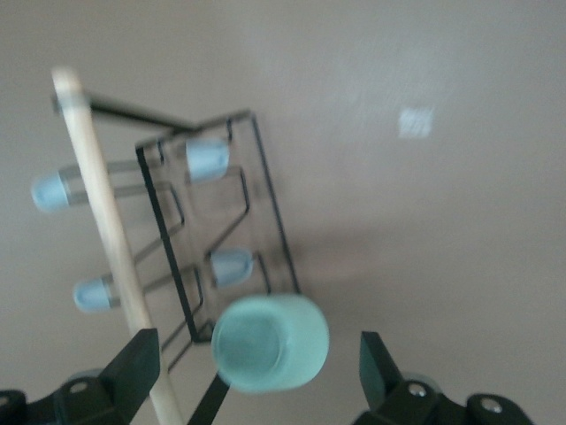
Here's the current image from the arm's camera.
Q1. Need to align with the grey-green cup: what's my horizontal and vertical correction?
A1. 0.0 in to the right and 1.4 in down should do it.

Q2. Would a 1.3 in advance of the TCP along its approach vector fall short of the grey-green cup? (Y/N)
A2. Y

